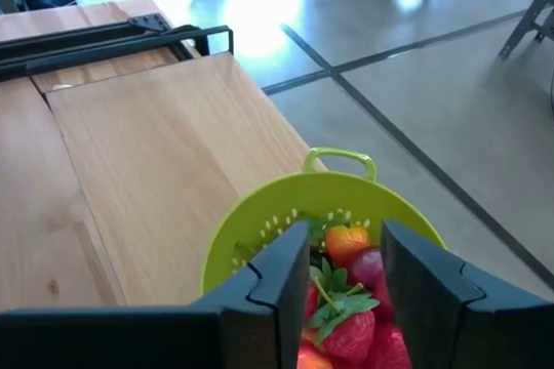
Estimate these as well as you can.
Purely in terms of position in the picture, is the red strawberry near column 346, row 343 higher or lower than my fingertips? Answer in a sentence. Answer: The red strawberry near column 346, row 343 is lower in the picture.
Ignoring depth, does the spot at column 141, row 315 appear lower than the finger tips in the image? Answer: Yes.
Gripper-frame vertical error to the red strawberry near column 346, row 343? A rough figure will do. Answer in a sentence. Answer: Shift 8 centimetres down.
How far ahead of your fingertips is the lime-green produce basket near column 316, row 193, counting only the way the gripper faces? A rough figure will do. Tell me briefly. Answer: Around 13 centimetres to go.
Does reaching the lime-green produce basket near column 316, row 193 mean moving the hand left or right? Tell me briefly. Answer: Hmm, left.
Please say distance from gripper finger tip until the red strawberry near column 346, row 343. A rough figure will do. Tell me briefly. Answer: roughly 9 centimetres
